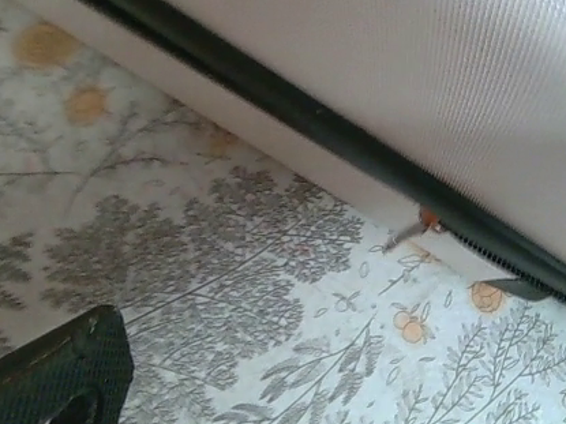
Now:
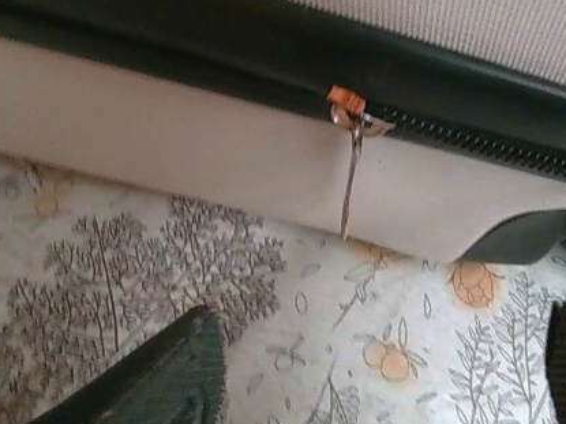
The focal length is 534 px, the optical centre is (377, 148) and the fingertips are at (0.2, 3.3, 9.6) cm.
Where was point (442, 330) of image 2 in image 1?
[453, 319]
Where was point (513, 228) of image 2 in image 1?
[514, 283]
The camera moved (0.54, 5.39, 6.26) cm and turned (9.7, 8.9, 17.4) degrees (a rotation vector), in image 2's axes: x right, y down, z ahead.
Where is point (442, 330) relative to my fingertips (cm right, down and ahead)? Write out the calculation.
In image 1: (453, 319)
Lens distortion: small
With the camera's turn undone = (453, 319) rotated by (-9.7, -8.9, -17.4) degrees = (437, 400)
Disparity in y = 400 − 330 = 70 px
Pixels from centre = 400 − 148 = 252 px
Depth = (focal length × move down − pixels from centre × move ahead) / disparity = (534 × 5.39 − 252 × 6.26) / 70 = (2878.26 − 1577.52) / 70 = 1300.74 / 70 = 18.6 cm
Right of the camera = (x − centre x) × depth / focal length = (442 − 377) × 18.6 / 534 = 2.3 cm
Down from the camera = (y − centre y) × depth / focal length = (330 − 148) × 18.6 / 534 = 6.3 cm
From the fingertips = (right, down, depth) − fingertips = (2.3, 6.3, 18.6) − (0.2, 3.3, 9.6) = (2.1, 3.0, 9.0) cm
Between the fingers? no
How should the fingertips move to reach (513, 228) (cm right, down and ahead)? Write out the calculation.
In image 1: (514, 283)
Lens distortion: small
With the camera's turn undone = (514, 283) rotated by (-9.7, -8.9, -17.4) degrees = (482, 340)
Disparity in y = 340 − 228 = 112 px
Pixels from centre = 340 − 148 = 192 px
Depth = (focal length × move down − pixels from centre × move ahead) / disparity = (534 × 5.39 − 192 × 6.26) / 112 = (2878.26 − 1201.92) / 112 = 1676.34 / 112 = 15.0 cm
Right of the camera = (x − centre x) × depth / focal length = (513 − 377) × 15.0 / 534 = 3.8 cm
Down from the camera = (y − centre y) × depth / focal length = (228 − 148) × 15.0 / 534 = 2.2 cm
From the fingertips = (right, down, depth) − fingertips = (3.8, 2.2, 15.0) − (0.2, 3.3, 9.6) = (3.6, -1.1, 5.4) cm
Between the fingers? no
